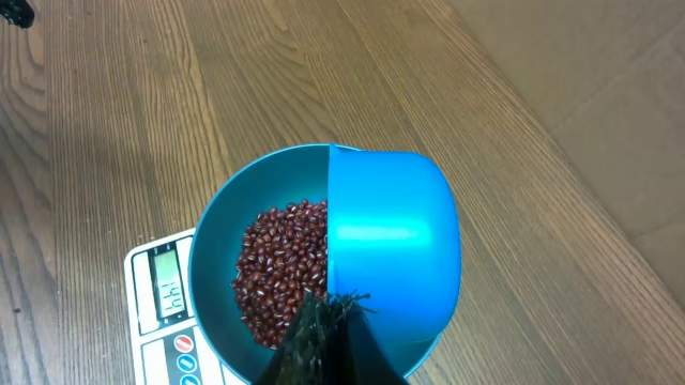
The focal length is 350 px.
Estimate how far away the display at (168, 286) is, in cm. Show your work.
Actual size: about 5.0 cm
Edges: (163, 254), (173, 313)
Size in the image = sqrt((173 - 163)^2 + (313 - 254)^2) = 60 px
Depth = focal length * actual size / size in the image = 350 * 5.0 / 60 = 29.2 cm
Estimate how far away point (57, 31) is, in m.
0.41
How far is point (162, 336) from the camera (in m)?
0.27
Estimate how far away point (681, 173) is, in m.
0.32
